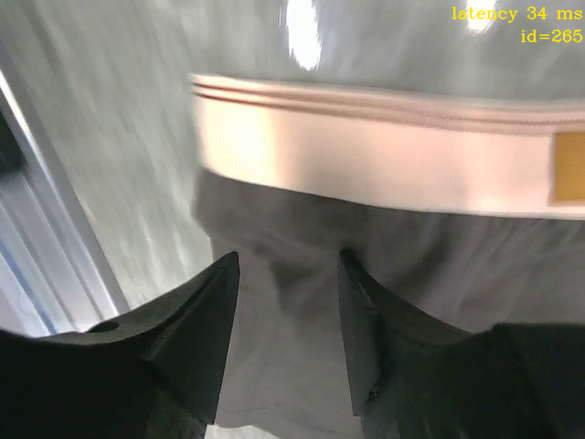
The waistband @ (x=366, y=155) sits 53 millimeters from the gripper's fingertips.
